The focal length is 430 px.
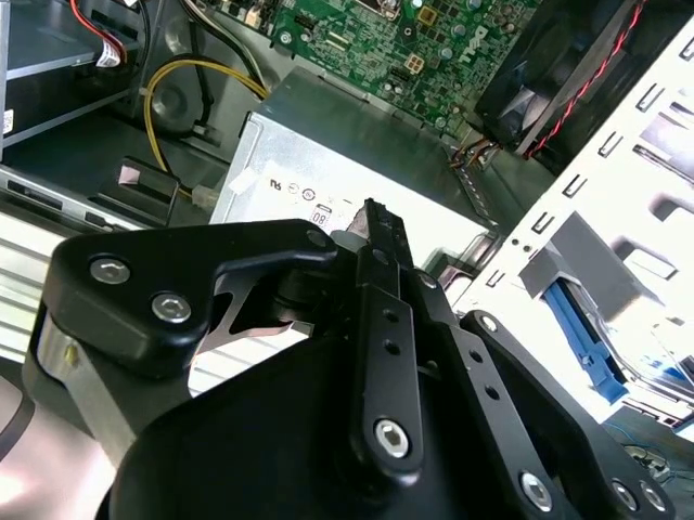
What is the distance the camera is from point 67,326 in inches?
2.82

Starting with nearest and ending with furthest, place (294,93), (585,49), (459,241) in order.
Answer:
(585,49) < (459,241) < (294,93)

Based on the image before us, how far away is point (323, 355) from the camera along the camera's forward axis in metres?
0.084

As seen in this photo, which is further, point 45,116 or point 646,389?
point 646,389

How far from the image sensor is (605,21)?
7.00 inches

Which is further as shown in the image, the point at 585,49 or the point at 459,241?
the point at 459,241

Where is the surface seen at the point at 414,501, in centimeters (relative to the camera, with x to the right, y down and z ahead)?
(1.0, 3.6, 6.2)

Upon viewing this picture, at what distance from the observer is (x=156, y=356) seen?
0.068 m

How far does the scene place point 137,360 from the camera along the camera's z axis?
68 mm

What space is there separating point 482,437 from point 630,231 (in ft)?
1.308

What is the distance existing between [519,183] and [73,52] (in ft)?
0.897

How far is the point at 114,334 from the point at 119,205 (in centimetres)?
17.9

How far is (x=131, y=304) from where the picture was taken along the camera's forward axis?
0.229 feet

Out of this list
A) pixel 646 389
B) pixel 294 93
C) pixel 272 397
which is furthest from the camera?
pixel 646 389

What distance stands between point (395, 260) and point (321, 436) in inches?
2.56

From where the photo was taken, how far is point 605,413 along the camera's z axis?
1.720 feet

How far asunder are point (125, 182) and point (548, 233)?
0.215 m

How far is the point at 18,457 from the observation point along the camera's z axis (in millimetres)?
370

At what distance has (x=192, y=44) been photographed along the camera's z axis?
31.6 cm

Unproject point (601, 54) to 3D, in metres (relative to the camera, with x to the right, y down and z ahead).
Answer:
(0.105, -0.083, 0.174)

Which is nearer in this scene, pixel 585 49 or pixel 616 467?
pixel 616 467

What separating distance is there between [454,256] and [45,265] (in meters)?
0.224

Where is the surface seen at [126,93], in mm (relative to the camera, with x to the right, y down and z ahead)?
(-167, -125, 325)
